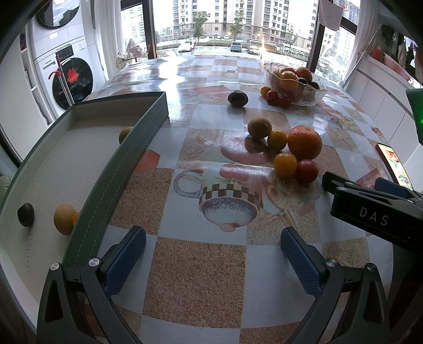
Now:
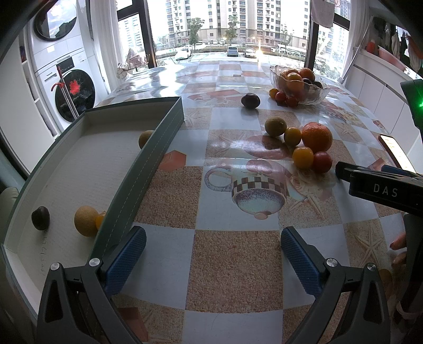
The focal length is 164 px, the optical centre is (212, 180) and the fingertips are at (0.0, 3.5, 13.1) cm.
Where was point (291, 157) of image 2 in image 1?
[272, 164]
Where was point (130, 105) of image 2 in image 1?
[115, 100]
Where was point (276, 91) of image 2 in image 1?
[268, 90]
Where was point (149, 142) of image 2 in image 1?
[126, 139]
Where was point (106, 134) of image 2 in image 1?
[91, 128]
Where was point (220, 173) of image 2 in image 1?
[190, 178]
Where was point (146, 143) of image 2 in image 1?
[124, 141]
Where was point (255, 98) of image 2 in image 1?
[243, 96]
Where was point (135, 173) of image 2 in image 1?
[111, 172]
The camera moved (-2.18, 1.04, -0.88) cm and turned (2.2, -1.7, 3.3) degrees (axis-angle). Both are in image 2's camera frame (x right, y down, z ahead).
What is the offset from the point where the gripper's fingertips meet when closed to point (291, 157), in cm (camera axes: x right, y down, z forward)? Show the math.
Same point in image 1: (272, 164)
Lens distortion: too large to triangulate
Depth by eye: about 16.1 cm
Right of the camera: about 8.5 cm
Down from the camera: about -2.5 cm
From the fingertips = (right, down, depth) - fingertips = (8.5, -2.5, 16.1) - (0.0, 3.5, 13.1) = (8.5, -6.0, 3.0) cm
Between the fingers? no
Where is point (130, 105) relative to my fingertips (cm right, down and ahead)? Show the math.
Same point in image 1: (115, 100)
Lens distortion: too large to triangulate
Depth by eye: about 20.6 cm
Right of the camera: about -12.3 cm
Down from the camera: about -11.3 cm
From the fingertips = (right, down, depth) - fingertips = (-12.3, -11.3, 20.6) - (0.0, 3.5, 13.1) = (-12.3, -14.8, 7.5) cm
Between the fingers? no
